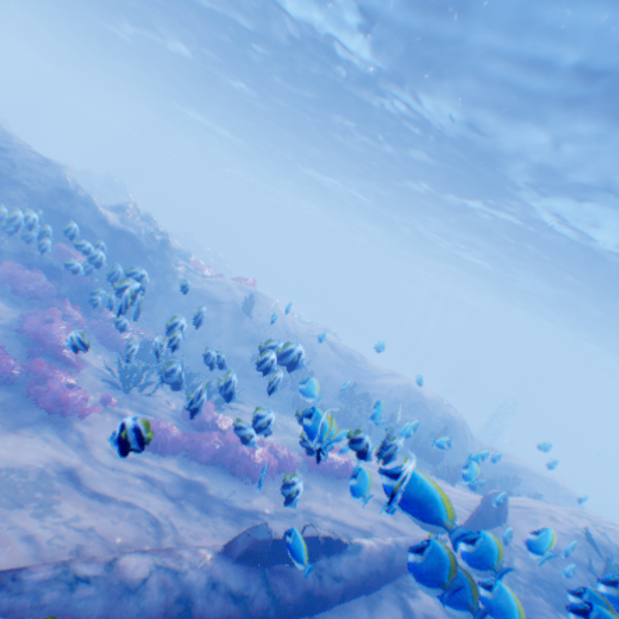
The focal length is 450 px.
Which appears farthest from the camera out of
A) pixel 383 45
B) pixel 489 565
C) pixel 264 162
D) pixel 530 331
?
pixel 530 331

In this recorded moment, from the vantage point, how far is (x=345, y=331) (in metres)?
75.9

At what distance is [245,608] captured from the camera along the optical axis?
6197mm

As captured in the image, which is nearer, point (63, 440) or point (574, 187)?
point (63, 440)

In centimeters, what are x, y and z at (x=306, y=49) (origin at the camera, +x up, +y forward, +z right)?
(1011, 1837, -19)

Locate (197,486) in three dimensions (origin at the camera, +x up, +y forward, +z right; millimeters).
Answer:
(-3858, 9265, -2435)

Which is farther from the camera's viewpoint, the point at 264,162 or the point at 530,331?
the point at 530,331

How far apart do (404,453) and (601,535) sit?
6493 mm

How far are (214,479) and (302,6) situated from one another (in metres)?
15.2

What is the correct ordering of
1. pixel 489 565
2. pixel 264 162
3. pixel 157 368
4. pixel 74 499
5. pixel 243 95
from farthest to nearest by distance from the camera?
pixel 264 162
pixel 243 95
pixel 157 368
pixel 74 499
pixel 489 565

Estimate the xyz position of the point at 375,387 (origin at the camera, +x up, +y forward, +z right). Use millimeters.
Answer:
(-3472, 19479, 2791)

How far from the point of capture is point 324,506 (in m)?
10.1

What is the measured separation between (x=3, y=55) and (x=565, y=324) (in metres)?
92.8

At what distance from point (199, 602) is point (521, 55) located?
1445 centimetres

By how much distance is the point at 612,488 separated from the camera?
61.3 m

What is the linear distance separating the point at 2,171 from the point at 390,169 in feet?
65.1

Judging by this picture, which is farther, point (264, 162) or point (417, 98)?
point (264, 162)

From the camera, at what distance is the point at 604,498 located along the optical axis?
1808 inches

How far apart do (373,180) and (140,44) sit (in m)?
17.3

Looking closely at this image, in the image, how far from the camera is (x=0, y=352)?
9276 millimetres

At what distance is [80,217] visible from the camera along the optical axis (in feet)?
51.3

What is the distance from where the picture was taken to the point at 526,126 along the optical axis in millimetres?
15674

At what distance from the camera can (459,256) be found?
39.8m
